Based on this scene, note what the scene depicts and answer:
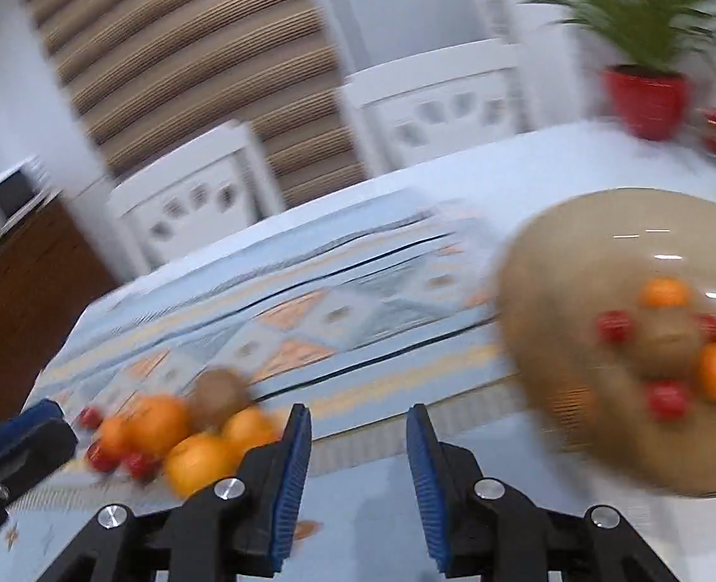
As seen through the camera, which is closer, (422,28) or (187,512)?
(187,512)

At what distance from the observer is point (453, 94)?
0.661 m

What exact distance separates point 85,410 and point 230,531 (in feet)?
1.414

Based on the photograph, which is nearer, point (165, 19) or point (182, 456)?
point (182, 456)

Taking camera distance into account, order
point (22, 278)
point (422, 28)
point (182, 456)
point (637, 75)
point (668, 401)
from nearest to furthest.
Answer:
point (668, 401) → point (182, 456) → point (637, 75) → point (422, 28) → point (22, 278)

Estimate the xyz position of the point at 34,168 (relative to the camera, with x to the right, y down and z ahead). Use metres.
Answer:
(-1.572, -0.636, 1.359)

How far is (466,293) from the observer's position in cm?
33.5

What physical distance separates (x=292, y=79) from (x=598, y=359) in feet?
5.720

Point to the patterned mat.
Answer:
(328, 307)

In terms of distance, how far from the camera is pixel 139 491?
0.924ft

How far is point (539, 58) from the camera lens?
0.646 m

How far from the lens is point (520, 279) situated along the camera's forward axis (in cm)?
27.3

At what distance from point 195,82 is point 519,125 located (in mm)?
1489

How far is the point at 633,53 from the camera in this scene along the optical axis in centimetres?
40.9

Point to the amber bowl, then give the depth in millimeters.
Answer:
[576,281], 295 millimeters

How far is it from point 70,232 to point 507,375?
6.606ft

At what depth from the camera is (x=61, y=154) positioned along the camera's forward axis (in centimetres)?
151.4

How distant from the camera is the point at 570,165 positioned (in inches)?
18.94

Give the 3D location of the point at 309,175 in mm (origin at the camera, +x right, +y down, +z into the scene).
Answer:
(-234, -562, 1844)
